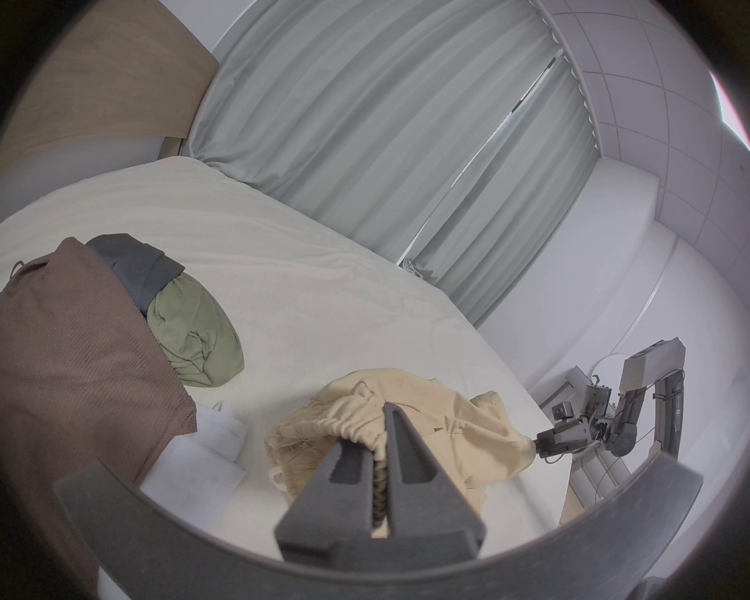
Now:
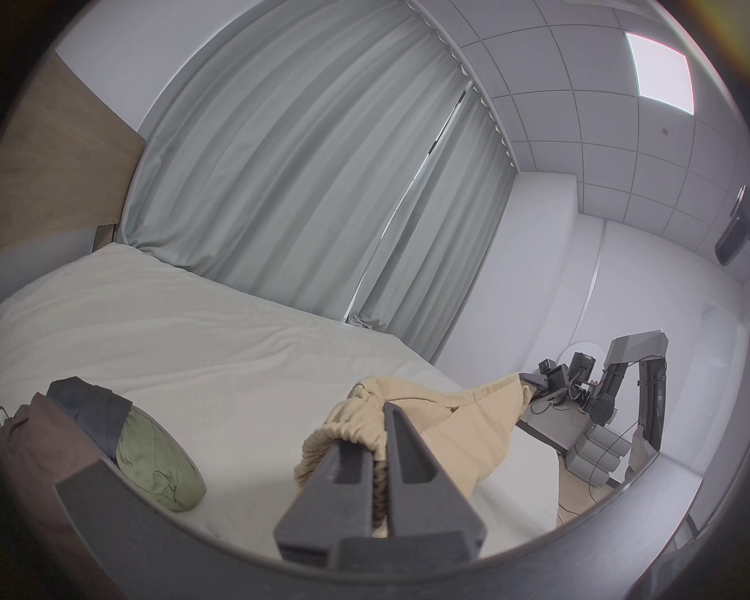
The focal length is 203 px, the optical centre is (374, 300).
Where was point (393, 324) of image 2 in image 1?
[445, 279]
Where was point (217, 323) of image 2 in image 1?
[280, 231]
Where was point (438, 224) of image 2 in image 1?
[512, 186]
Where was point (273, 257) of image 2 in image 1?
[340, 185]
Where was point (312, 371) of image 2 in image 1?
[368, 293]
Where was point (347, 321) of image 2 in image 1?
[401, 265]
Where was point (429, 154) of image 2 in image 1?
[512, 112]
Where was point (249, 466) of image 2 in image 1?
[297, 355]
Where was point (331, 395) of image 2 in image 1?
[384, 317]
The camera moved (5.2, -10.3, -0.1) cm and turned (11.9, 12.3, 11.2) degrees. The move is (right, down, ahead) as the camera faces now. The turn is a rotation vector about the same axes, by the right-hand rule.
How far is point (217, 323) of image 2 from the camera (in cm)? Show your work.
Match in image 1: (280, 231)
Lens distortion: too large to triangulate
Depth by eye ~ 55.4 cm
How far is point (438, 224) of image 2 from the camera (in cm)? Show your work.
Match in image 1: (512, 186)
Lens distortion: too large to triangulate
Depth by eye ~ 154.8 cm
